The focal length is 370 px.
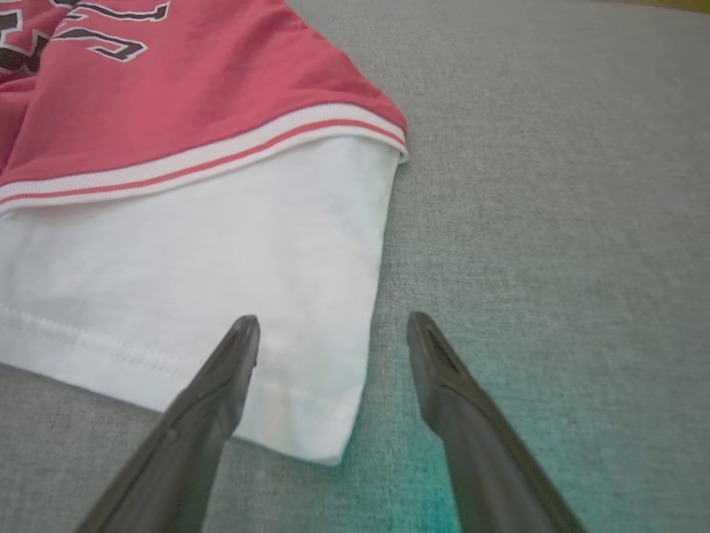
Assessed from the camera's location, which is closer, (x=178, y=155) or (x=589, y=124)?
(x=178, y=155)

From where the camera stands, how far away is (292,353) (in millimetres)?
112

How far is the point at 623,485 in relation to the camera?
4.00 inches

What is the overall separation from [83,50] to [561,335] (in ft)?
0.787

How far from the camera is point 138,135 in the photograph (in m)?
0.155

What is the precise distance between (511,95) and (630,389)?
14.8 centimetres

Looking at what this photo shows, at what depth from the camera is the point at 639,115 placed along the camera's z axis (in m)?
0.191

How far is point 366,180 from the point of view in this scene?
14.5 cm

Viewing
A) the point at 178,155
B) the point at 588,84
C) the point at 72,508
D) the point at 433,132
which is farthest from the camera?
the point at 588,84

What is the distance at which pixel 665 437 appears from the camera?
0.108 meters

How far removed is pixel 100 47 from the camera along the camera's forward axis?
0.178 meters

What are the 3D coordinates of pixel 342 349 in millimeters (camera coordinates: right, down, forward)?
(-4, 26, 114)

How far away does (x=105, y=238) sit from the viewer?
13.0 cm

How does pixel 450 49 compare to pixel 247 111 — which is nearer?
pixel 247 111

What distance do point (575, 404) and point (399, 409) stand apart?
0.054 metres

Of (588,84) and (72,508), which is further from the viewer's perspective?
(588,84)

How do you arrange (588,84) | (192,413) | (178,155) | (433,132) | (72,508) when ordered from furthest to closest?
(588,84) > (433,132) > (178,155) > (72,508) > (192,413)

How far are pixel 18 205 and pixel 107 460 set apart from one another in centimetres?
9.8

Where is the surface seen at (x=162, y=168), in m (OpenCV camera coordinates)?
(-0.079, -0.040, 0.147)

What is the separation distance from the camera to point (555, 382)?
116 mm

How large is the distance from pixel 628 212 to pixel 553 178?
0.102 feet

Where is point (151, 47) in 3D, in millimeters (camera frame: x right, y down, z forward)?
(-102, -110, 181)

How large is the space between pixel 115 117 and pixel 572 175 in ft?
0.660
